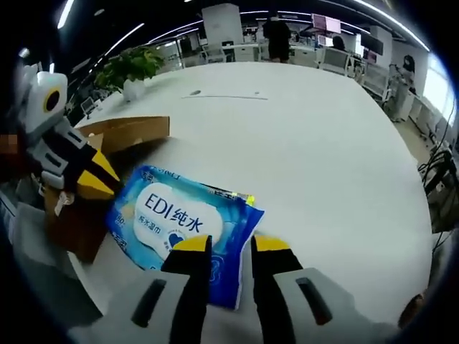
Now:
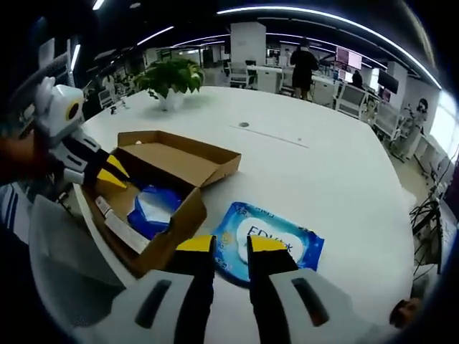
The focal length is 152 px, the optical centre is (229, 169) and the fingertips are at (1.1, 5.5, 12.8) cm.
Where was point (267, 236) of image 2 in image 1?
[166, 206]
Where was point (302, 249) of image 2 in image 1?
[223, 228]
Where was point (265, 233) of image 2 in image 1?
[165, 203]
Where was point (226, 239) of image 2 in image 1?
[126, 211]
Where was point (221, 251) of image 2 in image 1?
[120, 226]
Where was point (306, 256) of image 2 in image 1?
[230, 239]
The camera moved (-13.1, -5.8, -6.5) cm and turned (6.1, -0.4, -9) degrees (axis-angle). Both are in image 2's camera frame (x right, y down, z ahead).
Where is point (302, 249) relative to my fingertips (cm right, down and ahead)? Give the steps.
In image 1: (223, 228)
Lens distortion: too large to triangulate
Depth by eye ~ 19.2 cm
Right of the camera ~ 11.2 cm
Down from the camera ~ 12.5 cm
Offset = (right, down, depth) - fingertips = (11.2, 12.5, 19.2) - (1.1, 5.5, 12.8) = (10.1, 7.0, 6.4) cm
Is that point where the fingertips would close? no
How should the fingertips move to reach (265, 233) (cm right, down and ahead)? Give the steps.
In image 1: (165, 203)
Lens distortion: too large to triangulate
Depth by eye ~ 21.4 cm
Right of the camera ~ 5.5 cm
Down from the camera ~ 9.9 cm
Offset = (right, down, depth) - fingertips = (5.5, 9.9, 21.4) - (1.1, 5.5, 12.8) = (4.4, 4.4, 8.6) cm
Is that point where the fingertips would close? no
